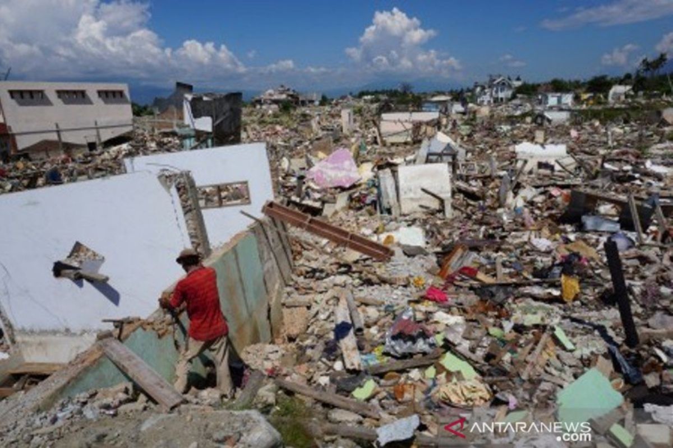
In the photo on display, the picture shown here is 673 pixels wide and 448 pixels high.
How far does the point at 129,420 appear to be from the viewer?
11.4 ft

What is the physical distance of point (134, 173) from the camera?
653 centimetres

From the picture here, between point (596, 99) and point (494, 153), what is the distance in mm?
41030

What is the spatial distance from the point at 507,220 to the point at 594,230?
201 centimetres

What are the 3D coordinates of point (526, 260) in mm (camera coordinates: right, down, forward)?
(3907, 742, 9328)

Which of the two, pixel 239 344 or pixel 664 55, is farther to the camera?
pixel 664 55

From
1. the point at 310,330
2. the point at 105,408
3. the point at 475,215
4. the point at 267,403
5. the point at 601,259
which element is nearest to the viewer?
the point at 105,408

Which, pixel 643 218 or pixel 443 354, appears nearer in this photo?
pixel 443 354

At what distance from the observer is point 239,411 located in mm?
3375

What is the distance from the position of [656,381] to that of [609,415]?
931mm

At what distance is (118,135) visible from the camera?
31391 mm

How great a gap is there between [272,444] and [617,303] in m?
5.58

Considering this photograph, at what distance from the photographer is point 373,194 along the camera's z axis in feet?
46.8

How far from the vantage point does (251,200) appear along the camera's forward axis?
989 centimetres

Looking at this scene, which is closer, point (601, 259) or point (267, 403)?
point (267, 403)

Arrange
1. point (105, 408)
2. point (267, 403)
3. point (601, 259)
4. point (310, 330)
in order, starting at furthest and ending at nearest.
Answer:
point (601, 259) → point (310, 330) → point (267, 403) → point (105, 408)

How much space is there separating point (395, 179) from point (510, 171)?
4.74 m

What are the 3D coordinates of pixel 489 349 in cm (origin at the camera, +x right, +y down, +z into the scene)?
(206, 168, 609)

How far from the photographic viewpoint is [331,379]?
5898 millimetres

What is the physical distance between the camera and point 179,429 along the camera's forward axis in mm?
3244

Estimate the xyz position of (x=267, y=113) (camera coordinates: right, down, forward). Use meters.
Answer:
(-7.36, -11.81, 48.72)

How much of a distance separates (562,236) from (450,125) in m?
21.3

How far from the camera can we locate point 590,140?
22.9m
